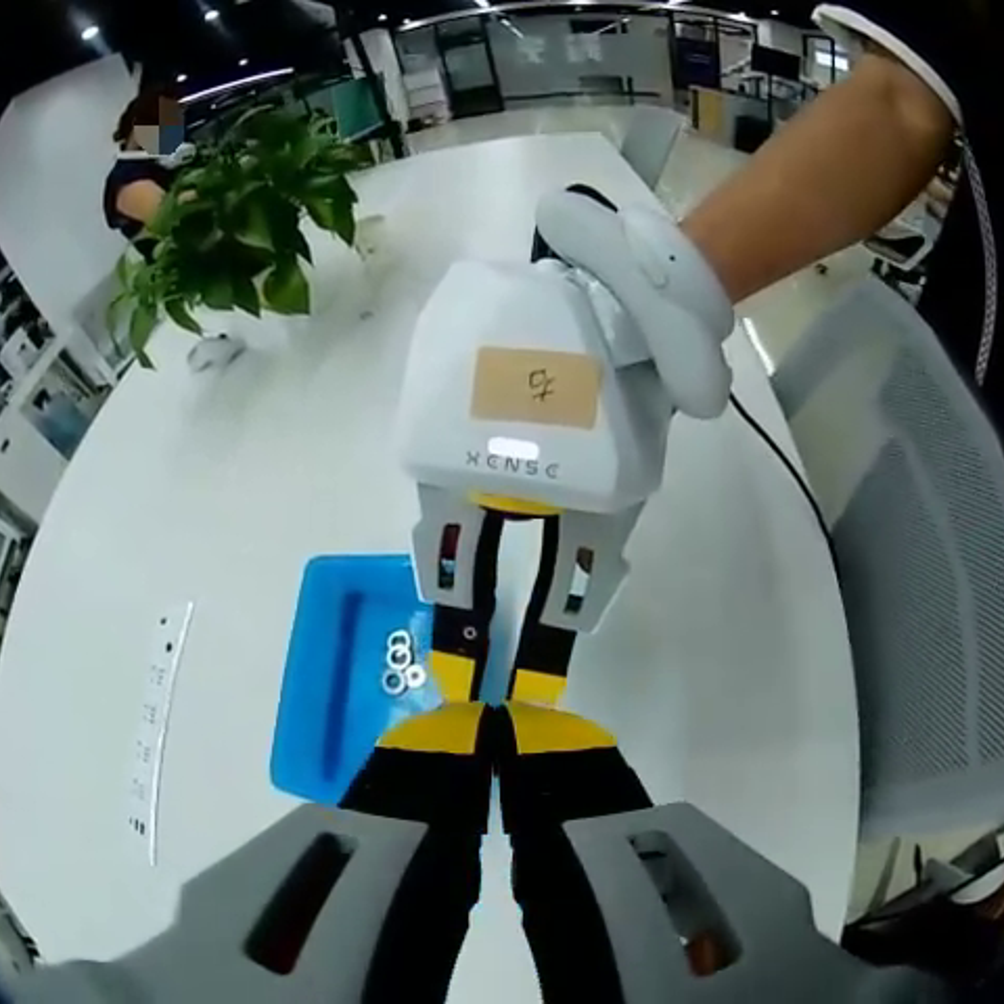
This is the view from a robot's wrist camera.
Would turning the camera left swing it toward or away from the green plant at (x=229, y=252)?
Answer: Toward.
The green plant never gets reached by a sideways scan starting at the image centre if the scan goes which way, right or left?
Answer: Right.
